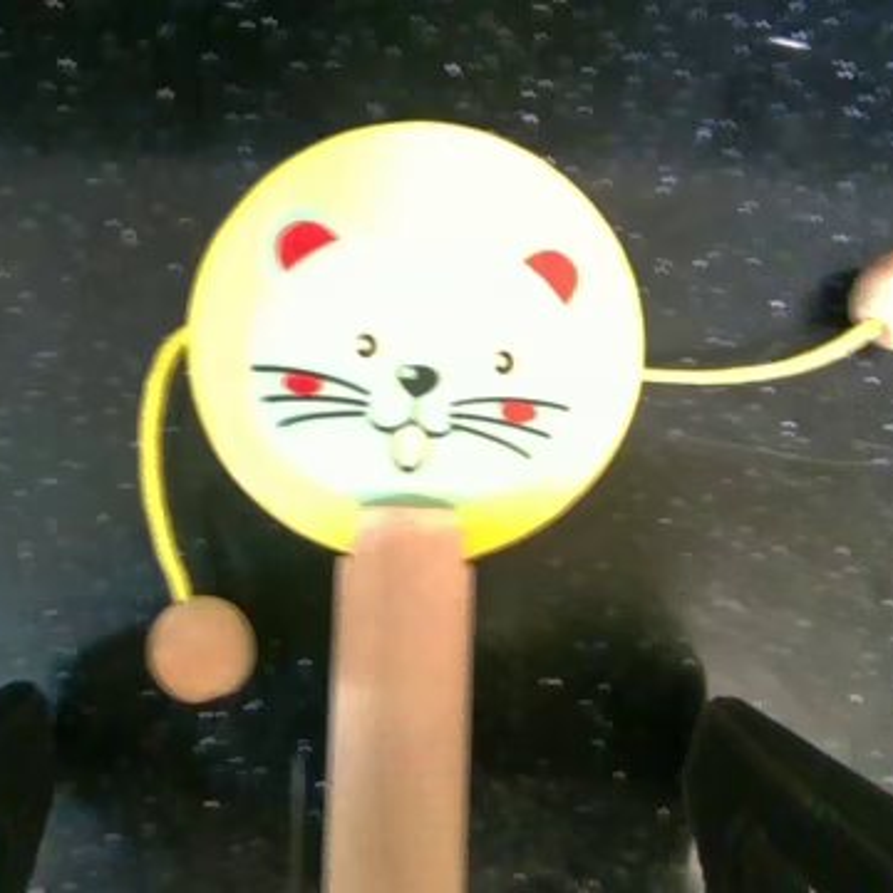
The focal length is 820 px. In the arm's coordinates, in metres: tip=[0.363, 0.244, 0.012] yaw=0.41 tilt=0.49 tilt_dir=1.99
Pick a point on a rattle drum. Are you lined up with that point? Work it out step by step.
Rattle drum: at (417, 338)
Spot straight below the gripper: (372, 703)
Offset right in the picture ≈ 0.004 m
Offset up in the picture ≈ 0.043 m
Picture right, in the arm's axes = (cos(yaw), sin(yaw)) = (cos(0.41), sin(0.41)) = (0.917, 0.399)
Picture up, in the arm's axes = (-sin(yaw), cos(yaw)) = (-0.399, 0.917)
Move = offset right · picture right + offset up · picture up = 0.004 · (0.917, 0.399) + 0.043 · (-0.399, 0.917) = (-0.013, 0.041) m
Goal = tip + move = (0.363, 0.244) + (-0.013, 0.041) = (0.350, 0.285) m
Length of the move = √((-0.013)² + 0.041²) = 0.043 m
Lined up (within 0.02 m)? 0.043 ≥ 0.02, so no
